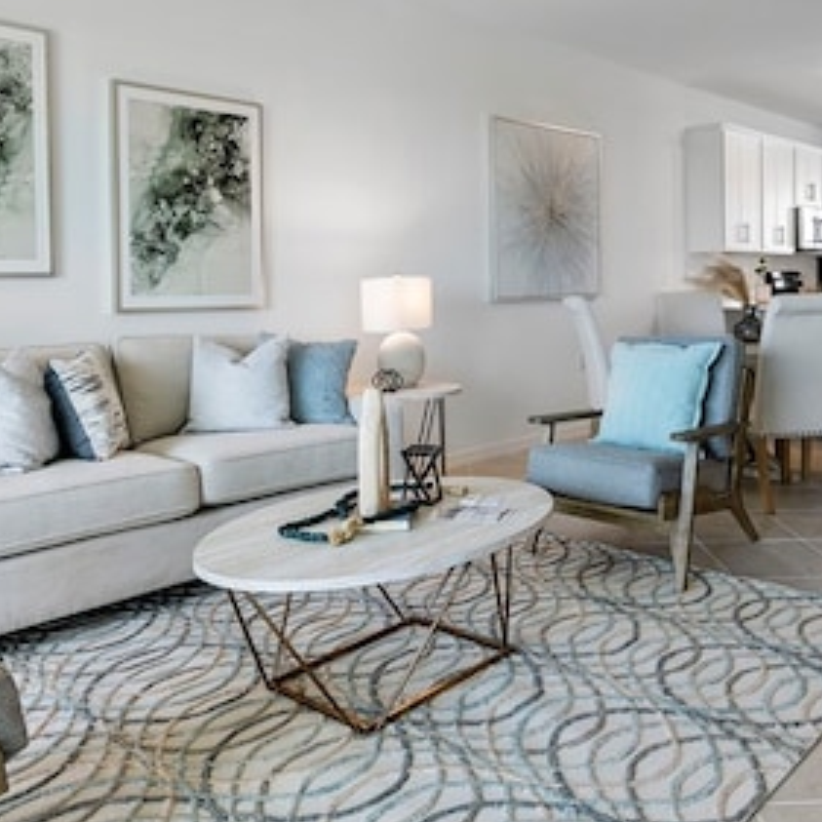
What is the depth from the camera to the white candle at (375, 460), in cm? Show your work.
Edges: (372, 385), (374, 517)
Actual size parallel to the image plane ~ 37.0 cm
Apparent size = sqrt((374 - 372)**2 + (517 - 385)**2) = 132 px
Focal length ~ 840 px
Depth = focal length * actual size / apparent size = 840 * 37.0 / 132 = 235.5 cm
